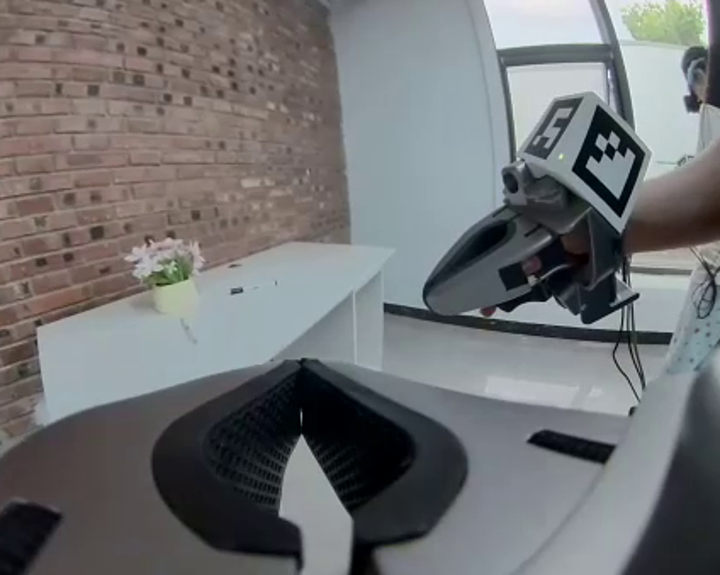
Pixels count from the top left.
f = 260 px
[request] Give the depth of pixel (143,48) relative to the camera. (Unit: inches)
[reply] ~18.0 in
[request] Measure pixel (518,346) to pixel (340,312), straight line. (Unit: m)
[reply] ~1.382 m
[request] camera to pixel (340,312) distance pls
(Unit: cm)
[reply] ~102.3 cm
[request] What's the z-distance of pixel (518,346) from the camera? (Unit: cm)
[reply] ~171.5 cm
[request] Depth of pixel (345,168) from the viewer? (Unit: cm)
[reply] ~191.4 cm
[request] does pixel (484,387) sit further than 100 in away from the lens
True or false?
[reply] false
